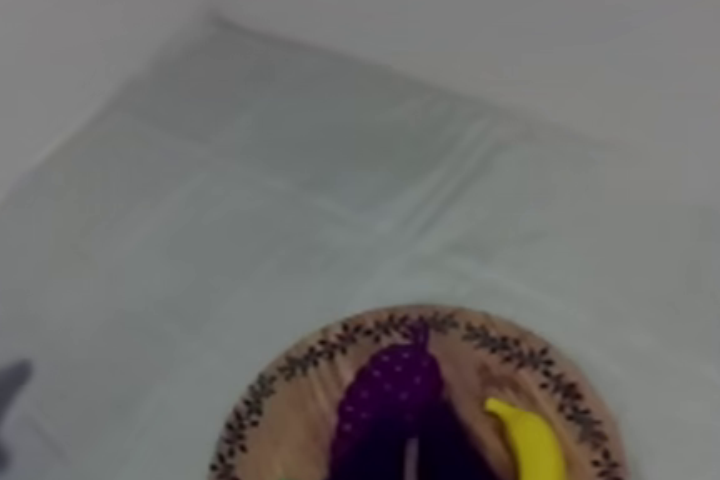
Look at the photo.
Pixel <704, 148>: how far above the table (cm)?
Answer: 4.2 centimeters
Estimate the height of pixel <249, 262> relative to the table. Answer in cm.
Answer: 0.0 centimeters
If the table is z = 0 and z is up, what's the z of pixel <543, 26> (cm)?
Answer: 11.2 centimeters
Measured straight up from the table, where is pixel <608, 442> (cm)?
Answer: 1.6 centimeters
